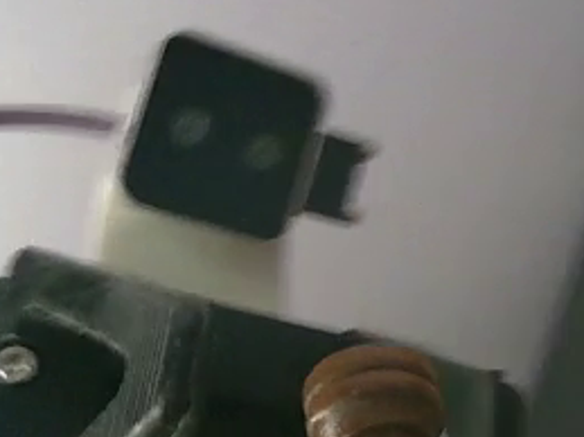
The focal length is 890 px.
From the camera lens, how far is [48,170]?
70.7cm

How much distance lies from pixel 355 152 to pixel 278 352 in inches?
2.29

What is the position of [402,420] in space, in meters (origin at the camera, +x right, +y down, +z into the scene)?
(0.013, 0.023, 0.099)

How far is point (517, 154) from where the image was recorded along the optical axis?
0.735 m

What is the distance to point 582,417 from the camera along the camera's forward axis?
1.922ft

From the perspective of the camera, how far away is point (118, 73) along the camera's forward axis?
2.282 ft

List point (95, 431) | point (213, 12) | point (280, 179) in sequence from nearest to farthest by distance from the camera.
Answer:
point (95, 431), point (280, 179), point (213, 12)

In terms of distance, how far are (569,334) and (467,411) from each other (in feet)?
1.784

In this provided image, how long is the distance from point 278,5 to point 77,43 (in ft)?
0.515

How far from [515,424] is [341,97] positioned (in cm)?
60.0

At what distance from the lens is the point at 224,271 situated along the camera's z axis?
21.0 cm

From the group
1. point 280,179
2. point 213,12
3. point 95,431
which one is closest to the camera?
point 95,431

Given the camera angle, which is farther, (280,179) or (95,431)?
(280,179)

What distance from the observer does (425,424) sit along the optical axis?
9.9 cm

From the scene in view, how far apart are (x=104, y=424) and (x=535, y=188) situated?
66.0 cm

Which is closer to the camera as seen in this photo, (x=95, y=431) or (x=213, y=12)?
(x=95, y=431)

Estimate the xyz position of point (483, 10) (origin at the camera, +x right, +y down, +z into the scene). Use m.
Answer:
(0.160, -0.173, 0.719)

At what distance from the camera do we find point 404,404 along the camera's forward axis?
0.327 feet

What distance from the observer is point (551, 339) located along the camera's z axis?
2.183ft

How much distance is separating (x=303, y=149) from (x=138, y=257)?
0.045 m

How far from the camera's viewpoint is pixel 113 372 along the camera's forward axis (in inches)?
6.43

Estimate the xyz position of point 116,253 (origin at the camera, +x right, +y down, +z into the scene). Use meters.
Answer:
(-0.040, 0.008, 0.208)
